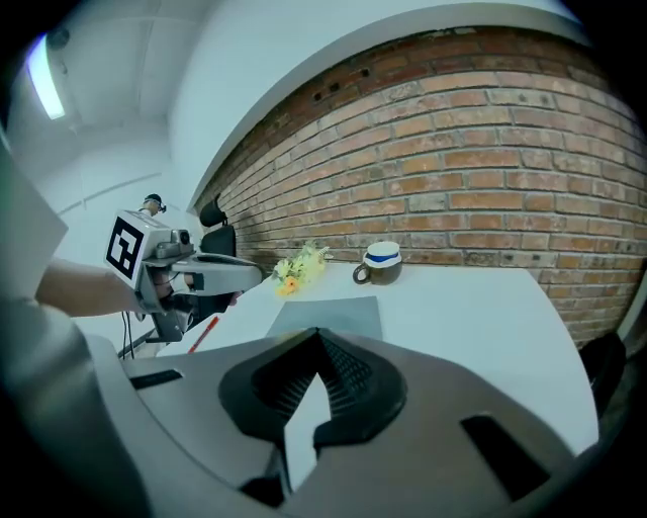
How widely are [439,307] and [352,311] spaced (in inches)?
6.74

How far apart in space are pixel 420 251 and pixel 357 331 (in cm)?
38.1

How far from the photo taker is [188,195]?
1393 millimetres

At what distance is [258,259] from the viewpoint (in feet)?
3.77

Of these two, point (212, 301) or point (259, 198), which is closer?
point (212, 301)

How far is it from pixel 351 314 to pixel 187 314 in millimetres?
272

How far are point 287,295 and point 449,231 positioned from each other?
0.52 metres

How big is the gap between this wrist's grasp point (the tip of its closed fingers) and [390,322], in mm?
206

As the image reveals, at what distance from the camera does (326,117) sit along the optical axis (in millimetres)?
452

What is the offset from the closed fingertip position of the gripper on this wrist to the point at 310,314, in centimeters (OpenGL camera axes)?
(-1.6, -7.7, -21.7)

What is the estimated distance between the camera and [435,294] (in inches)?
10.69

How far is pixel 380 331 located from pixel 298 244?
0.64 m

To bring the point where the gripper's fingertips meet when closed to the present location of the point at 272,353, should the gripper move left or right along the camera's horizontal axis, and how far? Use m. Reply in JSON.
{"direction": "left", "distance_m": 0.018}

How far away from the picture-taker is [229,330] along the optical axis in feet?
1.06

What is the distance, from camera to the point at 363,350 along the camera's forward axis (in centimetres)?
7.7

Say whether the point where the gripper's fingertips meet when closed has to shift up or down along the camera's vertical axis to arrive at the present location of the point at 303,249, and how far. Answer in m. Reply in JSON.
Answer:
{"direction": "up", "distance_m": 0.073}

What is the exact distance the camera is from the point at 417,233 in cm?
45.1

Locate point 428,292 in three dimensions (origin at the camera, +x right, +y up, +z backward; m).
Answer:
(0.228, -0.081, -0.284)

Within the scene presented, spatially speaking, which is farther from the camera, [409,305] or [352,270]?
[352,270]

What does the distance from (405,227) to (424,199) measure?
10.5 centimetres

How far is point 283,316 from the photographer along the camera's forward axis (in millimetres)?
339

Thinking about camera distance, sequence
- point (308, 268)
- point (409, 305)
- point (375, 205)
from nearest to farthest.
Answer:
point (409, 305)
point (308, 268)
point (375, 205)

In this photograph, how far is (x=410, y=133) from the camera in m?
0.34

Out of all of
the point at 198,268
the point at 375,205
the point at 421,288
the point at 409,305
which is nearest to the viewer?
the point at 198,268

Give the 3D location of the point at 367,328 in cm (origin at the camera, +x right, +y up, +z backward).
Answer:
(8.0, -12.7, -24.5)

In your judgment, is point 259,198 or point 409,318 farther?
point 259,198

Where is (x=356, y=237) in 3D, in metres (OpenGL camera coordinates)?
(0.137, 0.071, -0.589)
